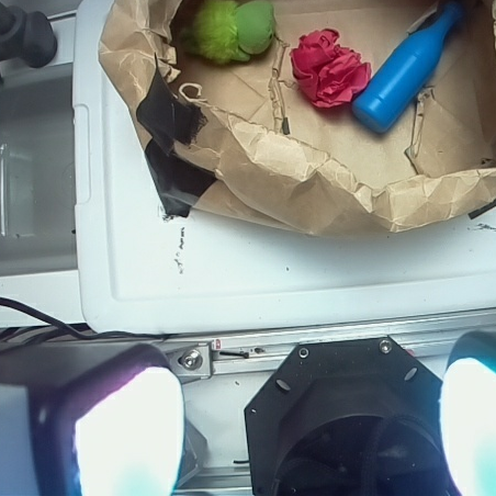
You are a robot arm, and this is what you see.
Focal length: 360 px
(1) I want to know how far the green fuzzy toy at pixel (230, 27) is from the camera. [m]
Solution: Its depth is about 0.259 m.
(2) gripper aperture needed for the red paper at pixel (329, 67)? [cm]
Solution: Probably around 5.4 cm.
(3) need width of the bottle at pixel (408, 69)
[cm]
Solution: I'd put it at 3.4 cm.
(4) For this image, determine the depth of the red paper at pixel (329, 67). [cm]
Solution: 25.3 cm, roughly.
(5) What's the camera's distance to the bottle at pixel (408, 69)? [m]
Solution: The camera is 0.260 m from the bottle at pixel (408, 69).
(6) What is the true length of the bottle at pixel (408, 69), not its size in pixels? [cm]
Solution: That's around 11.7 cm.
